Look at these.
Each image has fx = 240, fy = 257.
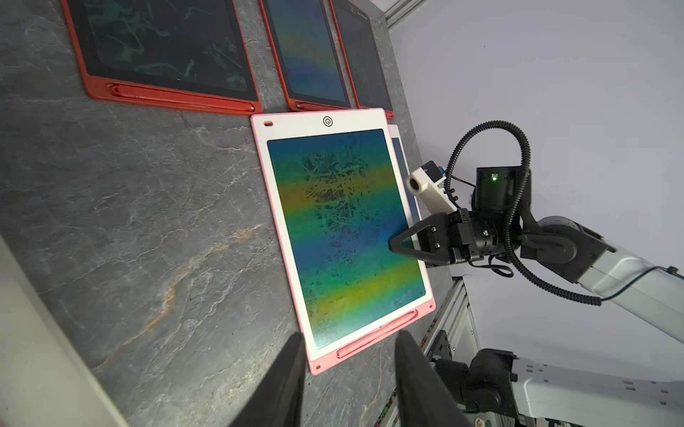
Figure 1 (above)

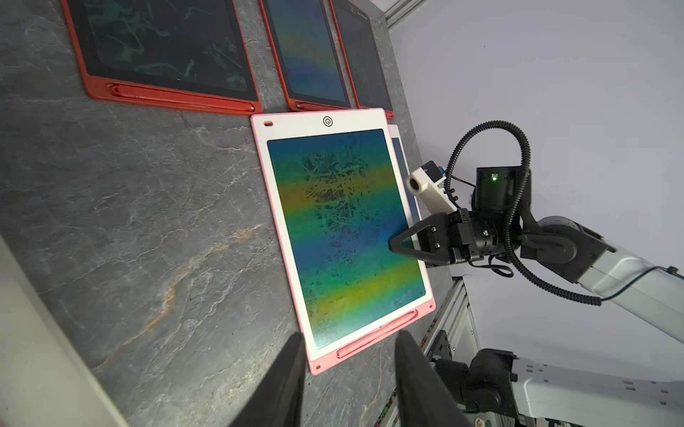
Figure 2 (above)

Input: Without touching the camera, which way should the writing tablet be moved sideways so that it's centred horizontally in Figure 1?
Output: Right.
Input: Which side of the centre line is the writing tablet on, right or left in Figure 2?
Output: Left.
